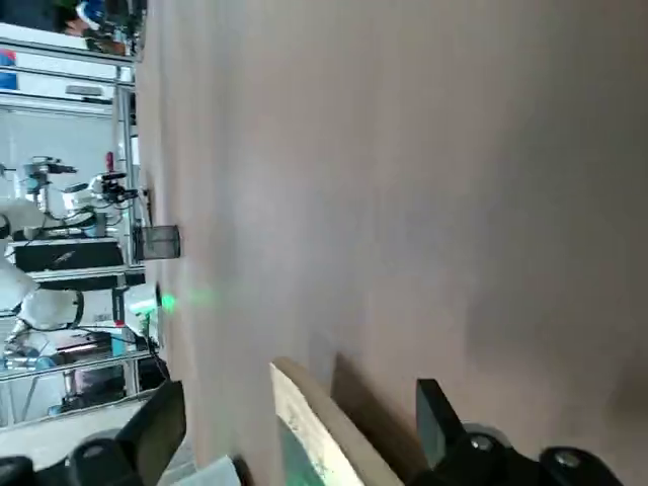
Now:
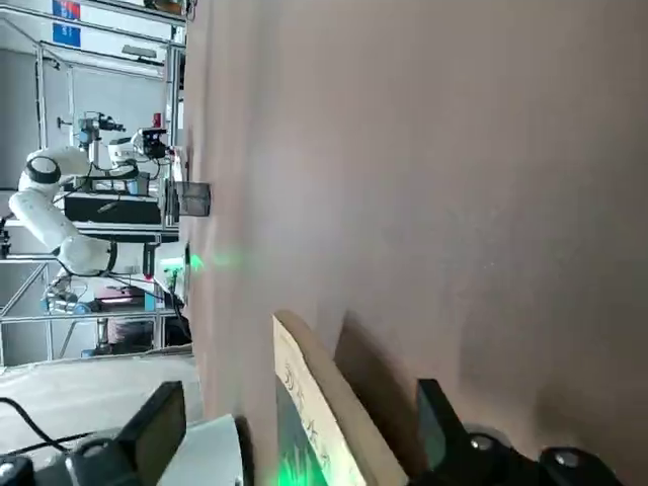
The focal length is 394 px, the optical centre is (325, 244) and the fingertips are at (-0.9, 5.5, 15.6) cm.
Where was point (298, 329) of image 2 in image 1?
[296, 373]
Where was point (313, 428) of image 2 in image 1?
[322, 464]
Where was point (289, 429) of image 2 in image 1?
[299, 466]
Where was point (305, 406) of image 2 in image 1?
[311, 444]
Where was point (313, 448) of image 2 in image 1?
[323, 480]
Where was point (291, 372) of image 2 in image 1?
[294, 413]
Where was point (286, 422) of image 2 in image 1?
[295, 460]
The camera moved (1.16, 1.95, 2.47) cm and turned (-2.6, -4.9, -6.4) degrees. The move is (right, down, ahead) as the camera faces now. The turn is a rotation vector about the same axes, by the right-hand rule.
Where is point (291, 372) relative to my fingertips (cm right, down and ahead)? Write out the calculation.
In image 1: (294, 413)
Lens distortion: small
Without the rotation = (294, 413) rotated by (2.6, 4.9, 6.4) degrees = (311, 389)
Shift in x = 311 - 291 = 20 px
Pixels from centre = 311 - 325 = -14 px
Depth = (focal length * move right - pixels from centre * move ahead) / shift = (394 * 1.16 - (-14) * 2.47) / 20 = (457.04 - (-34.58)) / 20 = 491.62 / 20 = 24.6 cm
Right of the camera = (x - centre x) * depth / focal length = (291 - 325) * 24.6 / 394 = -2.1 cm
Down from the camera = (y - centre y) * depth / focal length = (372 - 244) * 24.6 / 394 = 8.0 cm
Offset = (right, down, depth) - fingertips = (-2.1, 8.0, 24.6) - (-0.9, 5.5, 15.6) = (-1.2, 2.5, 9.0) cm
Would closing now pinch that exact spot? no
